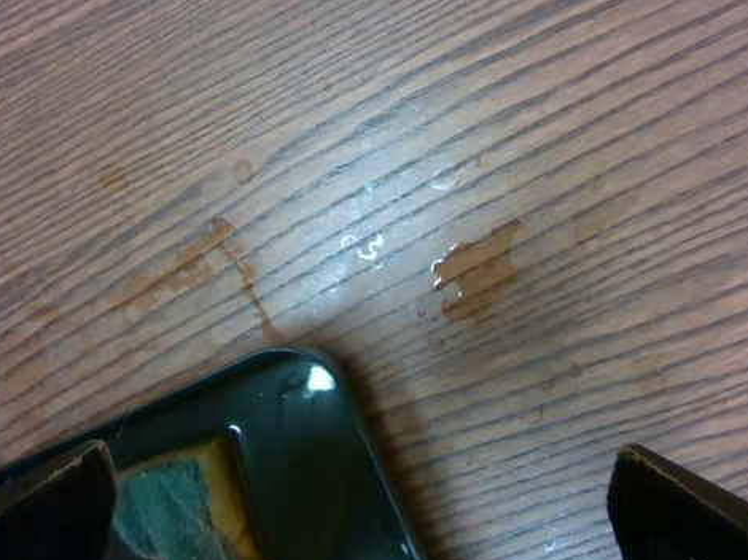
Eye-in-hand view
Question: How far off are the gripper fingertips from the sponge at pixel (x=175, y=498)?
Answer: 0.142 m.

